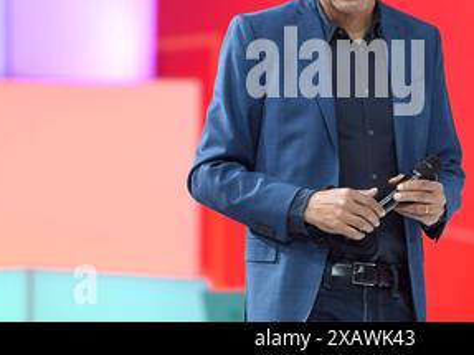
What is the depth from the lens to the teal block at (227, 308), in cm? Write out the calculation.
Edges: (204, 306), (244, 306)
Real size parallel to the image plane ≈ 12.0 cm
Apparent size = 244 - 204 = 40 px
Focal length ≈ 2500 px
Depth = focal length × real size / apparent size = 2500 × 12.0 / 40 = 750.0 cm
